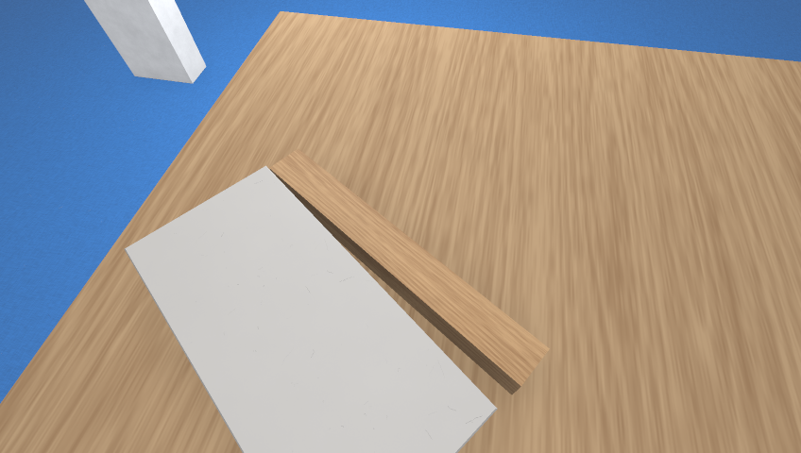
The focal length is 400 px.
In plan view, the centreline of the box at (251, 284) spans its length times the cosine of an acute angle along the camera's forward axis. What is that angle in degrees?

40

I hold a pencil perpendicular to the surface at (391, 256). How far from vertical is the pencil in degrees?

0

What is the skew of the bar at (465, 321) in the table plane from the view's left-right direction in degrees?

44

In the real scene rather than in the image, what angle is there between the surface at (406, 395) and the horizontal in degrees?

0

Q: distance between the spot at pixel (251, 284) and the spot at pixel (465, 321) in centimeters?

13.5

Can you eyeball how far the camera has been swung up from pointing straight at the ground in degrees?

34

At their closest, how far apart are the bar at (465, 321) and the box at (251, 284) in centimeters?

0.5

